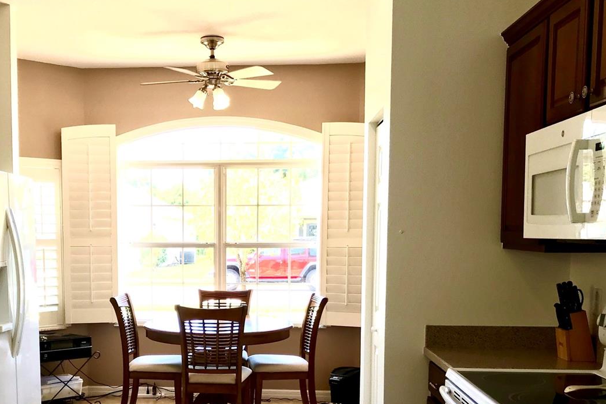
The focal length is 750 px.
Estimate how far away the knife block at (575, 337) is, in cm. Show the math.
Endpoints: (581, 310), (581, 363)
Actual span ≈ 22.7 cm
Span in pixels = 363 − 310 = 53 px
Distance = focal length × actual span ÷ span in pixels = 750 × 22.7 ÷ 53 = 321.2 cm
